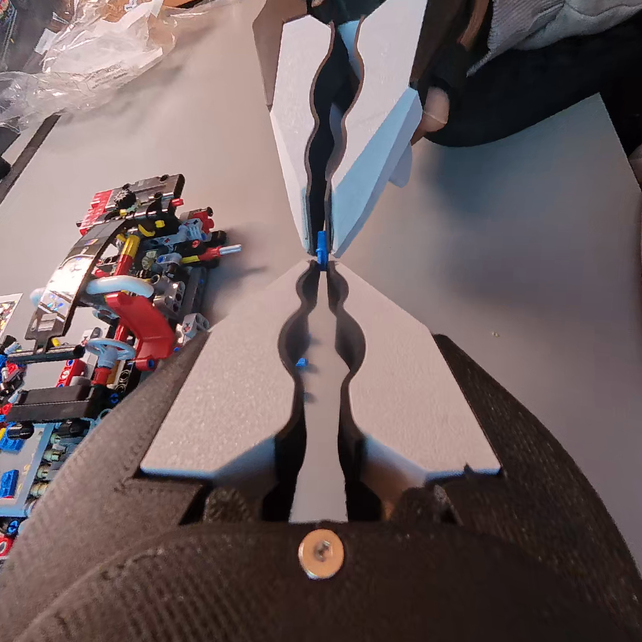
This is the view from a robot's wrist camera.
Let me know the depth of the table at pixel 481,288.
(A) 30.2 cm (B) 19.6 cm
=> (B)
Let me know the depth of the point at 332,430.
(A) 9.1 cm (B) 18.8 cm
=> (B)
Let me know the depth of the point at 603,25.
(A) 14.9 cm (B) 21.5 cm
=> (B)
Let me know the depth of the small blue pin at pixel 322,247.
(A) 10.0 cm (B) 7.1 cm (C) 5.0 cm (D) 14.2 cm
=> (D)
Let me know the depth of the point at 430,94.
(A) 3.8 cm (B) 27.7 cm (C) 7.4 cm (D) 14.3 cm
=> (D)
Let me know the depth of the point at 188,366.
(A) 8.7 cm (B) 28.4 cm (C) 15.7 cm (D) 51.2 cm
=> (A)
